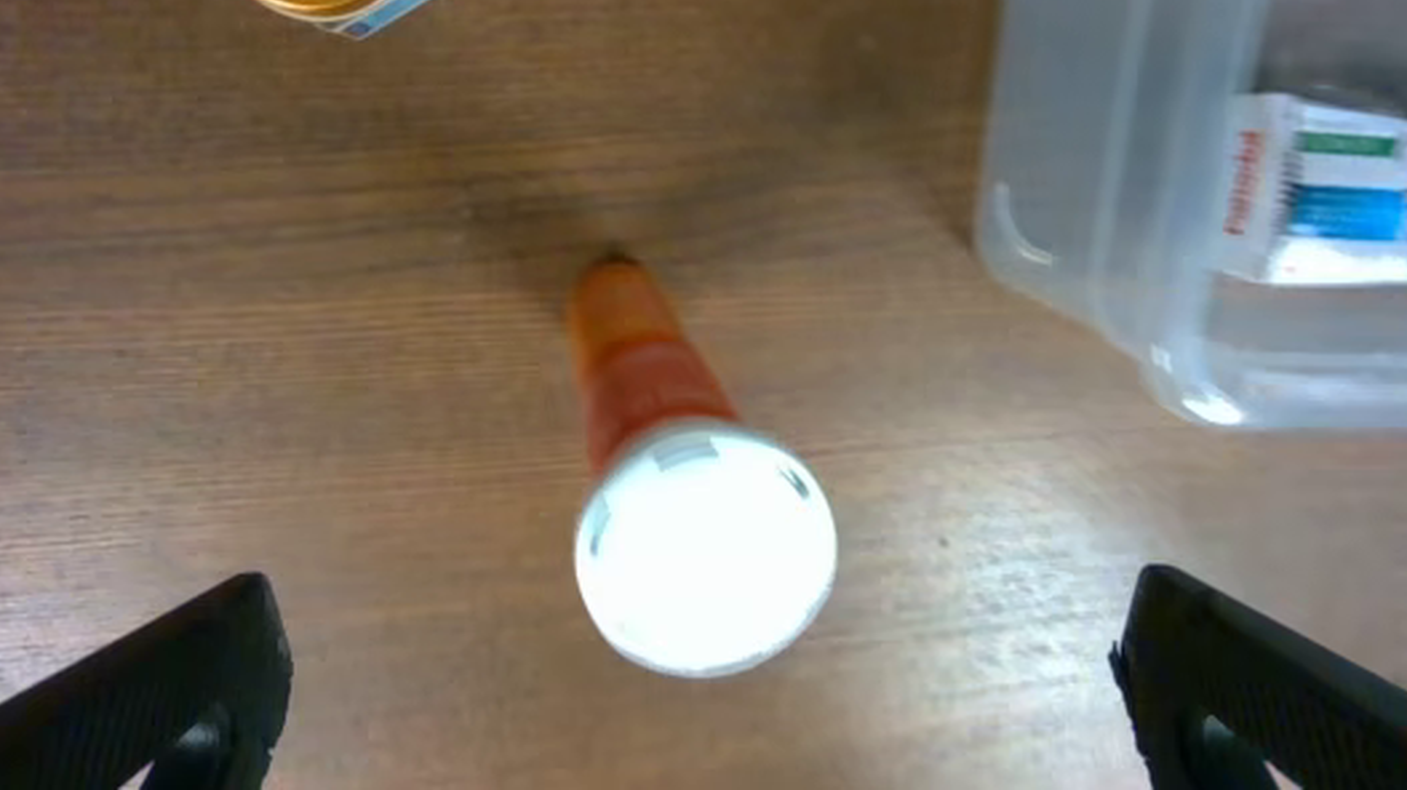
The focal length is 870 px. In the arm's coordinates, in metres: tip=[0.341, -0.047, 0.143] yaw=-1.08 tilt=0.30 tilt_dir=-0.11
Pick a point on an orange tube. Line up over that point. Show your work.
Orange tube: at (647, 380)
Where the gripper would land: (682, 551)
Gap right in the picture ≈ -0.001 m
Gap up in the picture ≈ 0.012 m
Picture right, in the arm's axes = (cos(yaw), sin(yaw)) = (cos(-1.08), sin(-1.08)) = (0.471, -0.882)
Picture up, in the arm's axes = (-sin(yaw), cos(yaw)) = (0.882, 0.471)
Move = gap right * picture right + gap up * picture up = -0.001 * (0.471, -0.882) + 0.012 * (0.882, 0.471) = (0.010, 0.007) m
New position = tip + move = (0.341, -0.047) + (0.010, 0.007) = (0.351, -0.040) m
Length of the move = sqrt(0.010^2 + 0.007^2) = 0.012 m
Lined up to begin with (within 0.02 m)? 0.012 < 0.02, so yes
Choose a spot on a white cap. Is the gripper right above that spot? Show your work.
White cap: at (706, 524)
Where the gripper would land: (682, 551)
Gap right in the picture ≈ 0.003 m
Gap up in the picture ≈ 0.003 m
Picture right, in the arm's axes = (cos(yaw), sin(yaw)) = (cos(-1.08), sin(-1.08)) = (0.471, -0.882)
Picture up, in the arm's axes = (-sin(yaw), cos(yaw)) = (0.882, 0.471)
Move = gap right * picture right + gap up * picture up = 0.003 * (0.471, -0.882) + 0.003 * (0.882, 0.471) = (0.004, -0.001) m
New position = tip + move = (0.341, -0.047) + (0.004, -0.001) = (0.345, -0.048) m
Length of the move = sqrt(0.004^2 + (-0.001)^2) = 0.004 m
Lined up (within 0.02 m)? 0.004 < 0.02, so yes
